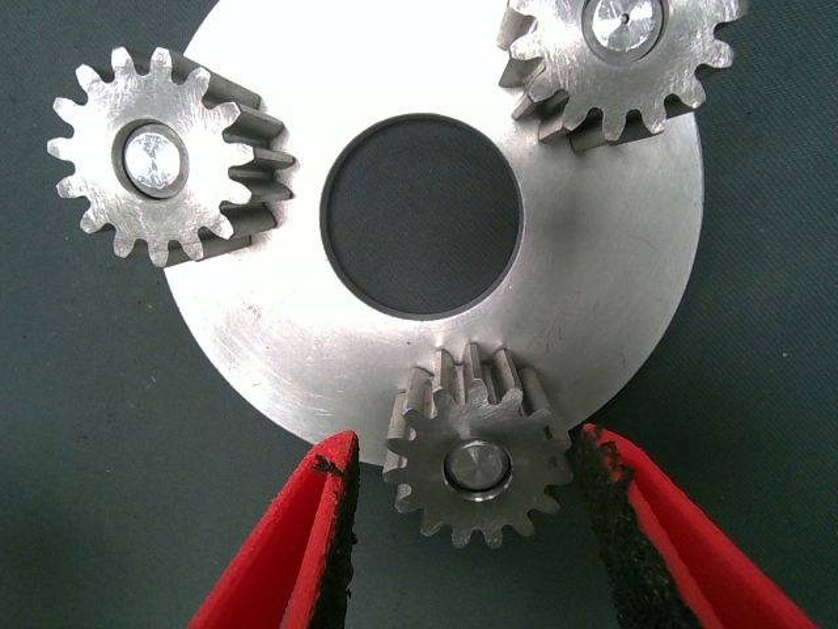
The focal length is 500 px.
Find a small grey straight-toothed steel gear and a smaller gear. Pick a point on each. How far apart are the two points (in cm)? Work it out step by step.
Small grey straight-toothed steel gear: at (597, 66), depth ≈ 9.1 cm
Smaller gear: at (478, 444), depth ≈ 10.6 cm
Offset in the image plane ≈ 7.6 cm
Depth offset = 10.6 − 9.1 = 1.5 cm
Total distance = √(offset in the image plane² + depth offset²) = √(7.6² + 1.5²) = 7.7 cm
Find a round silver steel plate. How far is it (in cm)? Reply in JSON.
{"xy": [583, 304], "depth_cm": 12.8}
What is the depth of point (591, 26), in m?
0.09
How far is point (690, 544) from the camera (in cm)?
6.5
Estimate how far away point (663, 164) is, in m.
0.12
